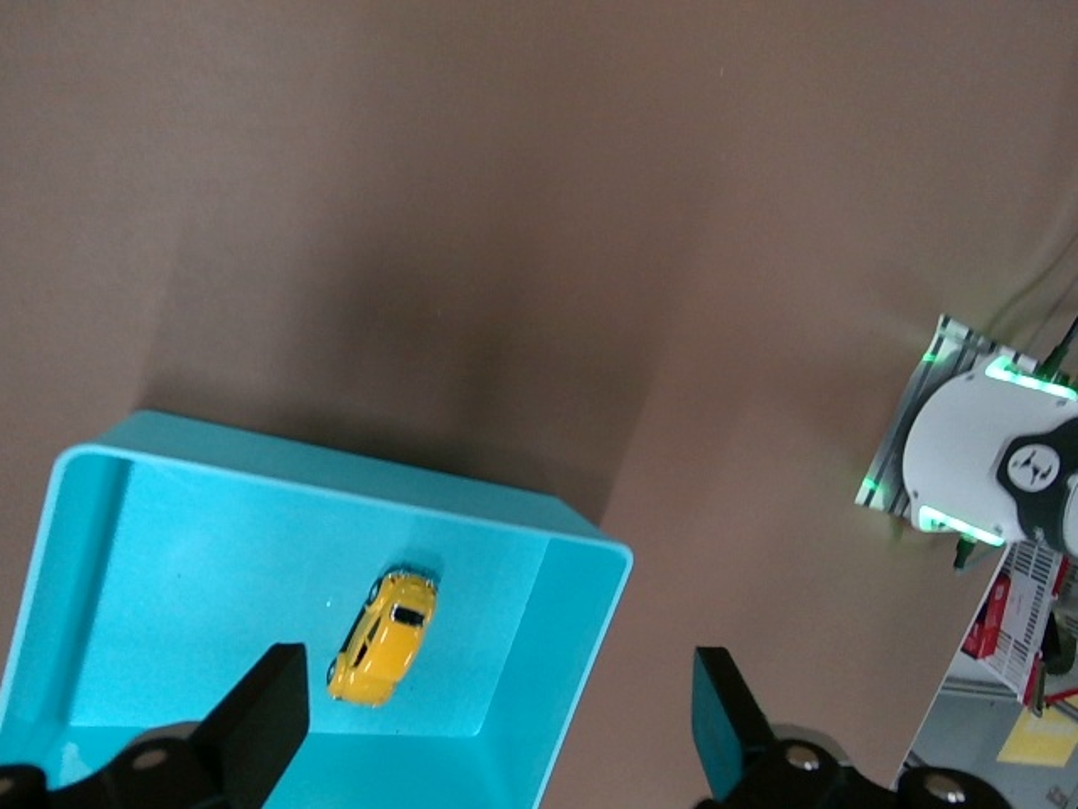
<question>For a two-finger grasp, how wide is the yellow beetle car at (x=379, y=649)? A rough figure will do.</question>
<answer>roughly 5cm</answer>
